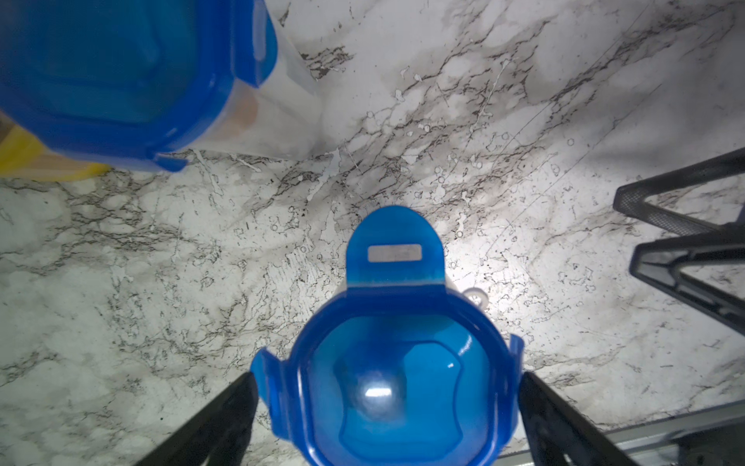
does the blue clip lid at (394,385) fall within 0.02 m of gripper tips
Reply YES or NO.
YES
